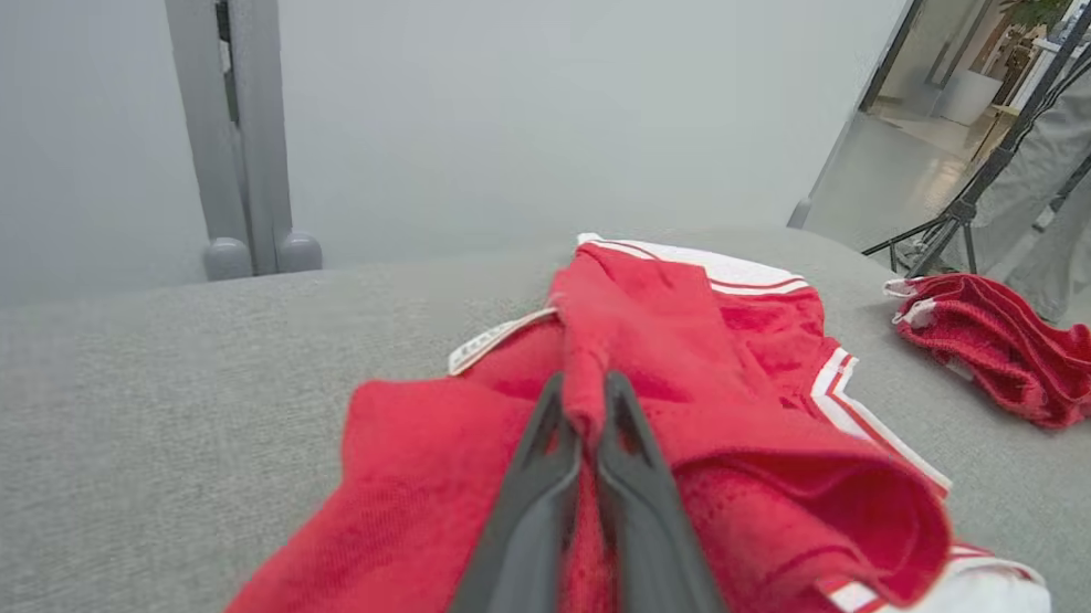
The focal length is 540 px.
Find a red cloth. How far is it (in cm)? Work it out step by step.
Position in the image: (1044, 368)
Endpoints: (989, 393), (1032, 309)
Size in the image = sqrt((1032 - 989)**2 + (393 - 309)**2) = 94 px
True size ~ 5.9 cm
Depth = focal length * true size / size in the image = 540 * 5.9 / 94 = 33.9 cm
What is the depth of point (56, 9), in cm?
35.1
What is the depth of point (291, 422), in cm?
20.4
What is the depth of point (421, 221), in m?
0.617
